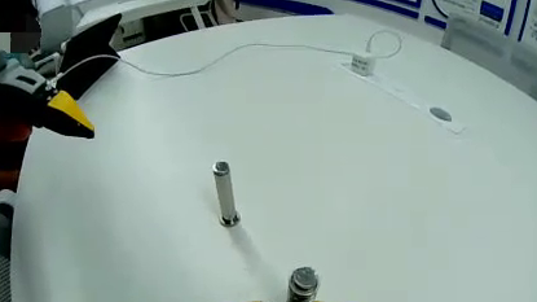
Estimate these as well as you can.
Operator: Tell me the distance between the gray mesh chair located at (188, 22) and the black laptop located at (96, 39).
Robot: 194.8 cm
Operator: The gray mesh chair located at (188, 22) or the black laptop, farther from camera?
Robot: the gray mesh chair
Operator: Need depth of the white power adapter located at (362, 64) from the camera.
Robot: 44.6 cm
